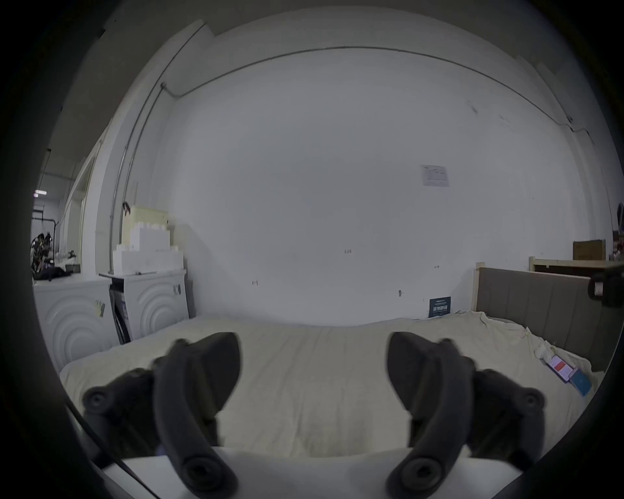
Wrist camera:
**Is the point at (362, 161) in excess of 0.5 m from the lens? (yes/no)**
Yes.

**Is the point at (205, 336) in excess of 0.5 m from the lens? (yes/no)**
Yes.

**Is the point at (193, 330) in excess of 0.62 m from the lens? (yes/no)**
Yes.

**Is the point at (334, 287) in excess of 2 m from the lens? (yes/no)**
No.

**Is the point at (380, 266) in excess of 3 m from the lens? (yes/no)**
No.

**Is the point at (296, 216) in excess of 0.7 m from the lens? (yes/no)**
Yes.

